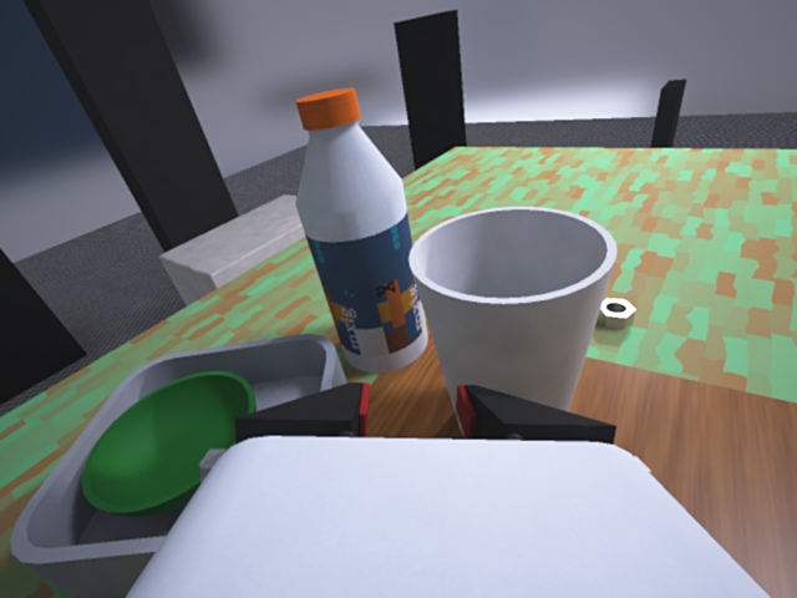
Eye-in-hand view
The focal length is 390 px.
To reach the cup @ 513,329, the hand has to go right.
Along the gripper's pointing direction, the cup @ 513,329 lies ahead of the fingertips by 0.7 cm.
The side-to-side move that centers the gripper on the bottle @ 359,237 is 2.3 cm left.
